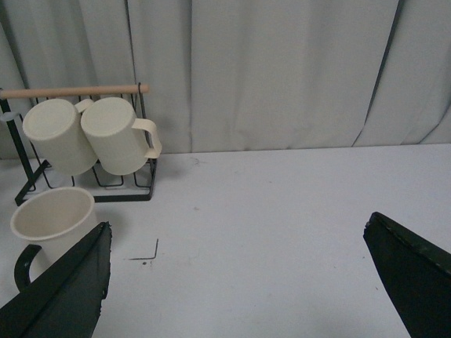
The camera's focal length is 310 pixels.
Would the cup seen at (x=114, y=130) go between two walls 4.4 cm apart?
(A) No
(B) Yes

A

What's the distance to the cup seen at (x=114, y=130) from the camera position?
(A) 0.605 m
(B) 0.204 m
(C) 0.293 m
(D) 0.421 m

D

